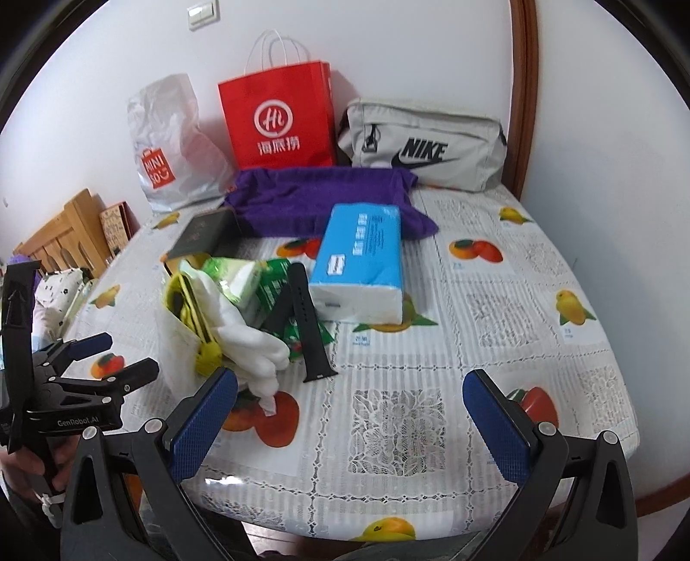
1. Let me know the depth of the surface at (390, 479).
About 16.6 cm from the camera.
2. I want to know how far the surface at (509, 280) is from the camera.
30.9 cm, roughly.
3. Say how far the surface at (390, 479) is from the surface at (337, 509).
Approximately 4.7 cm.
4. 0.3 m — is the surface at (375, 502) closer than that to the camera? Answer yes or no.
yes
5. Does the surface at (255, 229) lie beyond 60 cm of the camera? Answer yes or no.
no
